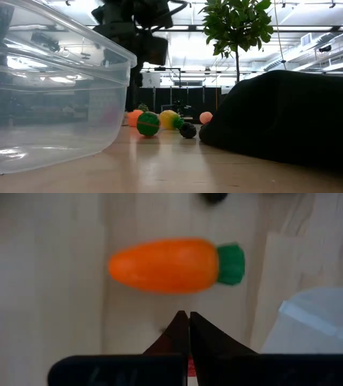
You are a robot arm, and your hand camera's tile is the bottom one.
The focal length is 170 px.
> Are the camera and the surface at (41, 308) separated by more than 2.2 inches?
Yes.
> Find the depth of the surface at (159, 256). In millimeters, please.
About 103 millimeters.
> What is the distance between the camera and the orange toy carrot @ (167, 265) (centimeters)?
About 10.3 centimeters.
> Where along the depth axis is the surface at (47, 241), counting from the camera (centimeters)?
About 11.5 centimeters.
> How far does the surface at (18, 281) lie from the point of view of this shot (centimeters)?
About 11.4 centimeters.
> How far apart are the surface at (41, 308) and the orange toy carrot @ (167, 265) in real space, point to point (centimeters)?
About 9.3 centimeters.
